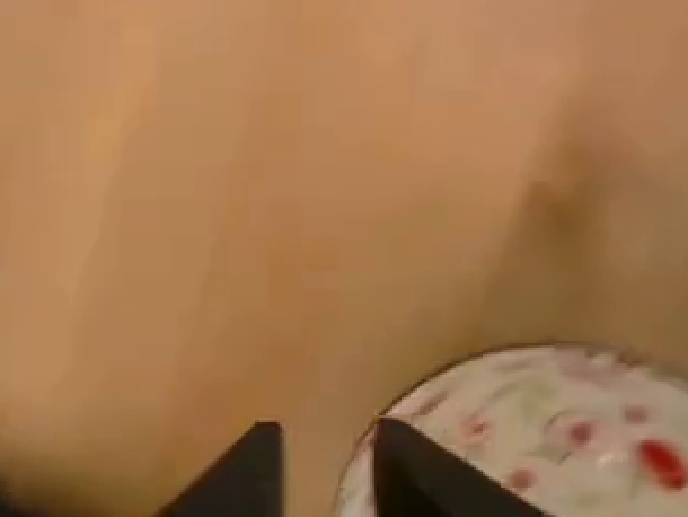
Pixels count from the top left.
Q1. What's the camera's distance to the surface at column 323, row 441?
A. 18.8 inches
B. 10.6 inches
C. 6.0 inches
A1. B

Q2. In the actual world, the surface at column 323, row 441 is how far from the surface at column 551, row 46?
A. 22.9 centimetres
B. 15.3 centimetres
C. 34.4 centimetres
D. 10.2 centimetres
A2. B

